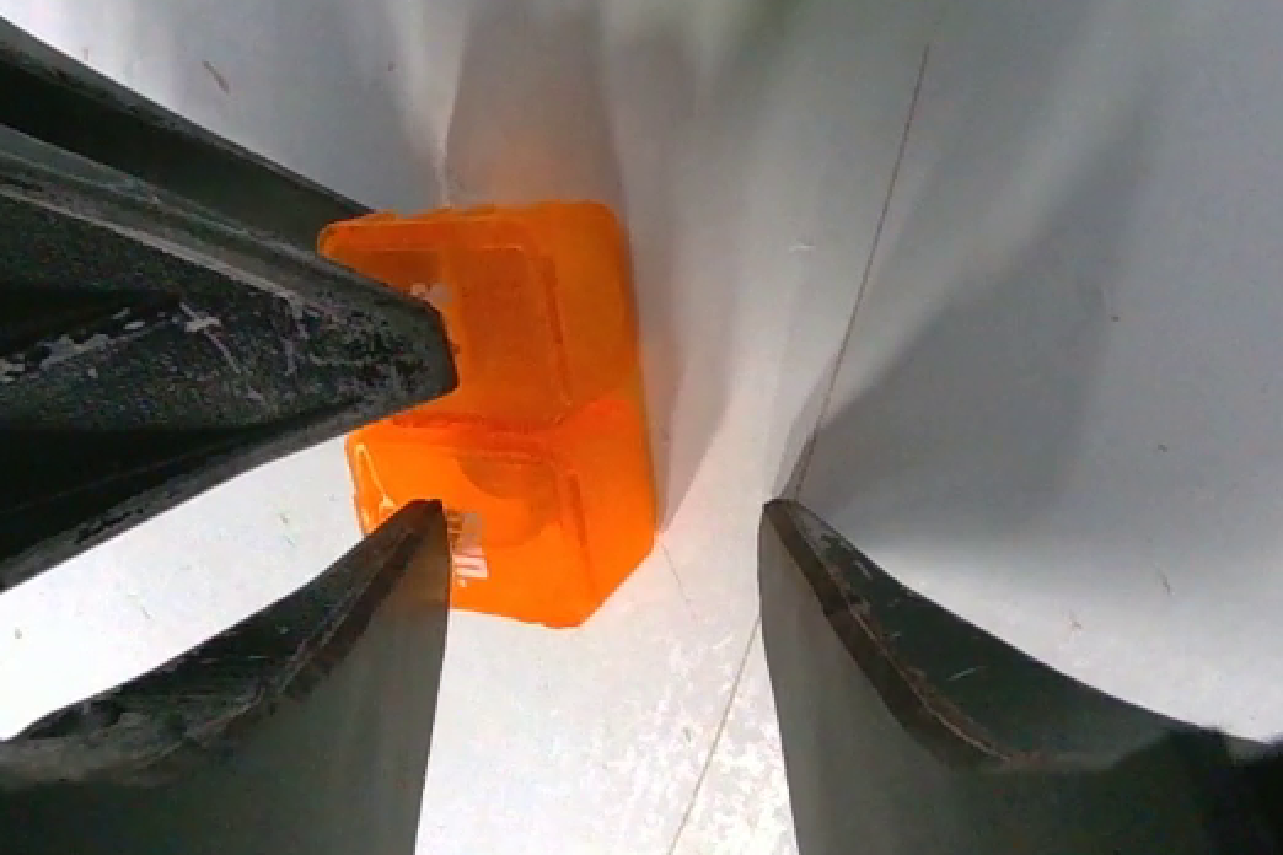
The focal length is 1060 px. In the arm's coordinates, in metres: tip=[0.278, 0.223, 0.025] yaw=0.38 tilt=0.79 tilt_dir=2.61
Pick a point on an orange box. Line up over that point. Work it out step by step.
Orange box: pixel (524, 445)
Going straight down, the gripper lands at: (604, 521)
Gap right in the picture ≈ -0.007 m
Gap up in the picture ≈ 0.012 m
Picture right, in the arm's axes = (cos(yaw), sin(yaw)) = (cos(0.38), sin(0.38)) = (0.929, 0.371)
Picture up, in the arm's axes = (-sin(yaw), cos(yaw)) = (-0.371, 0.929)
Move = gap right * picture right + gap up * picture up = -0.007 * (0.929, 0.371) + 0.012 * (-0.371, 0.929) = (-0.011, 0.009) m
Target = tip + move = (0.278, 0.223) + (-0.011, 0.009) = (0.267, 0.232) m
Length of the move = sqrt((-0.011)^2 + 0.009^2) = 0.014 m
Lined up already (within 0.02 m)? 0.014 < 0.02, so yes
